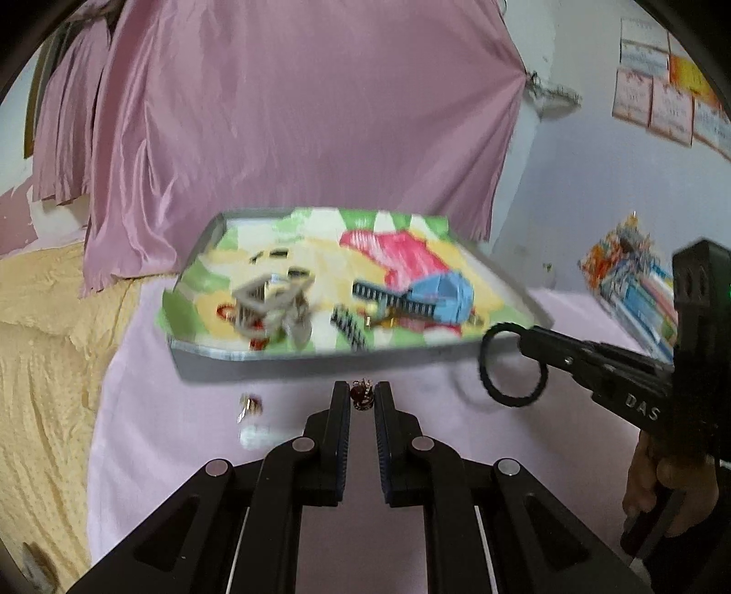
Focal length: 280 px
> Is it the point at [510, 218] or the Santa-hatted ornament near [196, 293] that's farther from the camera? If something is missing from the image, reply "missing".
missing
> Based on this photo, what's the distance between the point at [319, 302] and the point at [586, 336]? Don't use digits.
thirty-nine centimetres
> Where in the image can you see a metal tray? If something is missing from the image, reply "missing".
[215, 358]
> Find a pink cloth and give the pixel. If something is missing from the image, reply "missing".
[182, 438]
